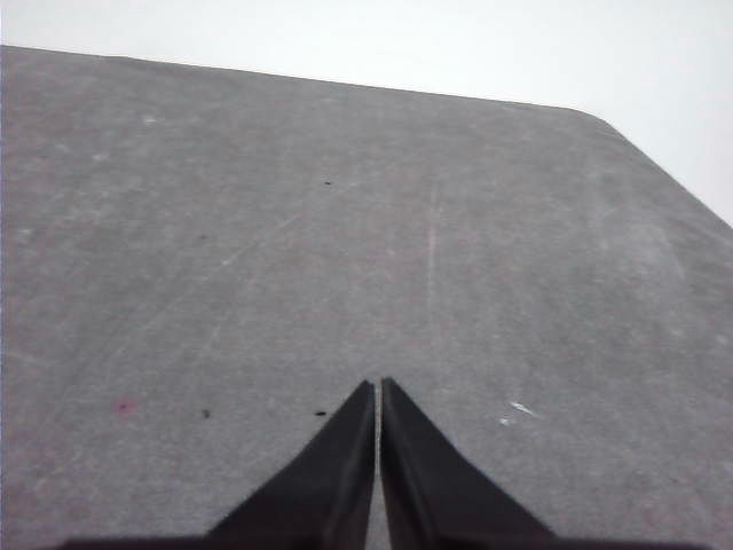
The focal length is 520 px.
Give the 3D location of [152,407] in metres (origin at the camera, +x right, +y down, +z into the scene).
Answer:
(-0.103, 0.062, 0.240)

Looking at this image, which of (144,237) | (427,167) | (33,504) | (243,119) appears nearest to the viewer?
(33,504)

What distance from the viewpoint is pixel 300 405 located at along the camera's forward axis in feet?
0.826

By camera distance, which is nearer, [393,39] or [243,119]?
[243,119]

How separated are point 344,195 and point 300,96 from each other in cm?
23.9

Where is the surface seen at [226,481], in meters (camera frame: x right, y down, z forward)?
(-0.062, 0.086, 0.216)

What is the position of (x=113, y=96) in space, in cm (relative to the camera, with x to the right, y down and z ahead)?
(-26.9, -18.1, 53.4)

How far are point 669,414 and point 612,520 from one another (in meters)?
0.085

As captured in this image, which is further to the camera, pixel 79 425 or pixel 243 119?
pixel 243 119

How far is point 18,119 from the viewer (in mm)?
461

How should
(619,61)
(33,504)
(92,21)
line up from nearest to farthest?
(33,504) → (92,21) → (619,61)

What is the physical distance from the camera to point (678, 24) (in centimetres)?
65.9

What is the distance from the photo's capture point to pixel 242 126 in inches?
20.39

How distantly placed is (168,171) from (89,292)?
159 millimetres

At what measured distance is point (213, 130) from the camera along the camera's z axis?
1.641 ft

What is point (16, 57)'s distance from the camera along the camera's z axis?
59.0cm

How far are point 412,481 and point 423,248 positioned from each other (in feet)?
1.012

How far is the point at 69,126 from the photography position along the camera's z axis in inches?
18.26

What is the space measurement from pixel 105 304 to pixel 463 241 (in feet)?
0.808

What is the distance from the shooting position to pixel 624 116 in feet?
2.387

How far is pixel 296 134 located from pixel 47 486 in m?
0.390

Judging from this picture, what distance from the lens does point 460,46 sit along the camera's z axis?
66.2 cm
